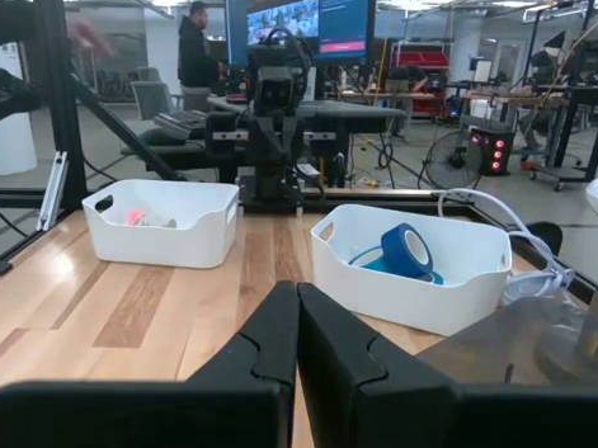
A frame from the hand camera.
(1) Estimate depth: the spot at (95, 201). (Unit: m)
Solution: Maybe 0.547 metres.
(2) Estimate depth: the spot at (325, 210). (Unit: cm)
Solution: Roughly 78.1 centimetres from the viewpoint.
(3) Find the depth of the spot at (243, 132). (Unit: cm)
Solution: Roughly 57.4 centimetres from the viewpoint.
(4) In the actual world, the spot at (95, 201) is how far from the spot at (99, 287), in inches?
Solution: It's about 5.6 inches.
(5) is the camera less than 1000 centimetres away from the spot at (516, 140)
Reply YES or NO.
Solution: YES
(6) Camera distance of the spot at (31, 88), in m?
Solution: Looks like 0.680 metres.
